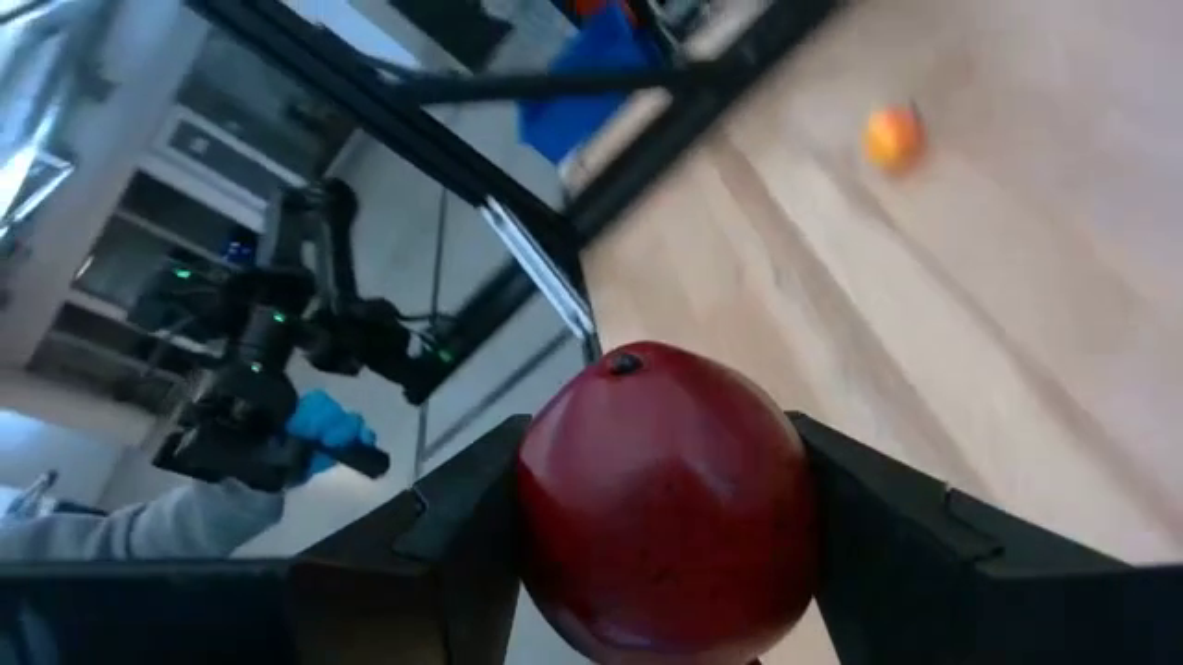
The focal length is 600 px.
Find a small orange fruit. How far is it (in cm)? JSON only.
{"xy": [893, 139], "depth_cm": 35.8}
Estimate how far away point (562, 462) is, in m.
0.08
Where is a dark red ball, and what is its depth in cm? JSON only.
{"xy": [668, 490], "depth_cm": 7.4}
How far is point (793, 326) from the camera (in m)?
0.37
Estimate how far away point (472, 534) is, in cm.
6.8
